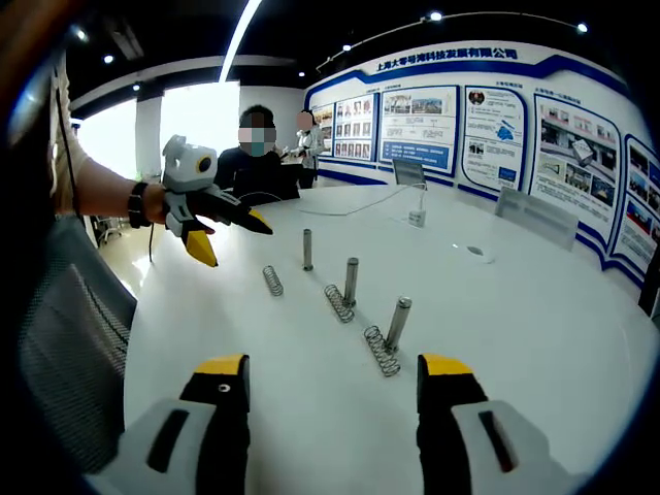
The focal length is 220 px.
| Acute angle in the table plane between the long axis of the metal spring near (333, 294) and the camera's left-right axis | 67 degrees |
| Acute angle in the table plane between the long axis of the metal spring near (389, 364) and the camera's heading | 13 degrees |
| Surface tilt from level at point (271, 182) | 72 degrees |
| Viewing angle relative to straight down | 65 degrees |
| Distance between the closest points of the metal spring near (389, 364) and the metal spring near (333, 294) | 0.02 m |
